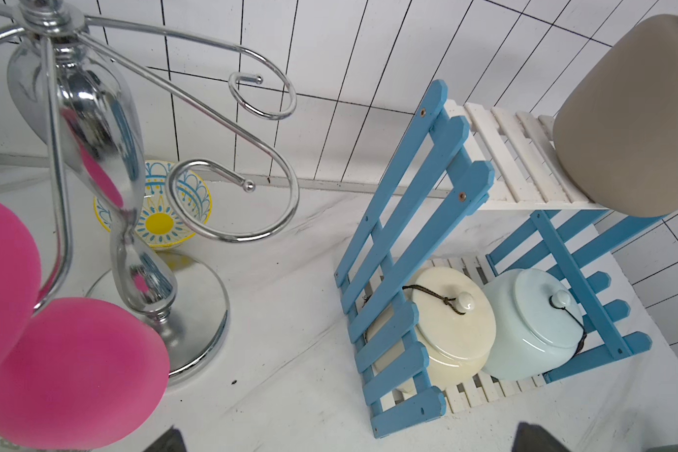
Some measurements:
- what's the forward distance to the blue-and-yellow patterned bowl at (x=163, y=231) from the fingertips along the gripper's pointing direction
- Around 324mm
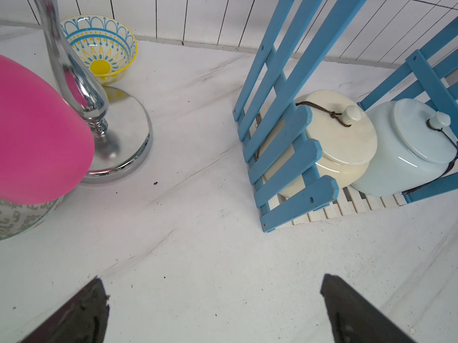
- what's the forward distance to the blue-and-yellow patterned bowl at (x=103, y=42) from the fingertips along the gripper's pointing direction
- Around 352mm
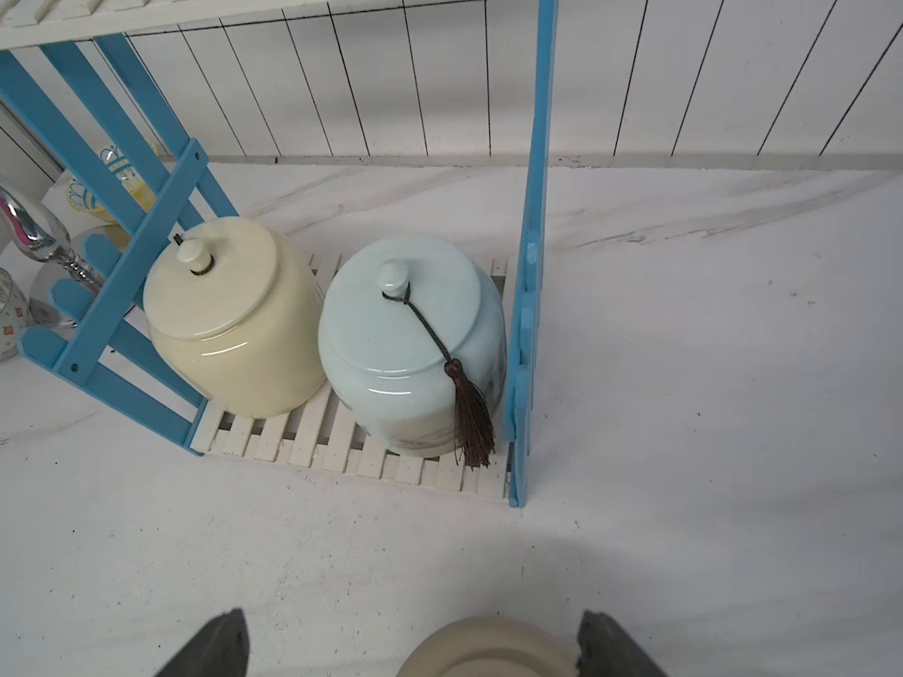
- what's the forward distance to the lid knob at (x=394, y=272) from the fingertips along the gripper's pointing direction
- Around 202mm
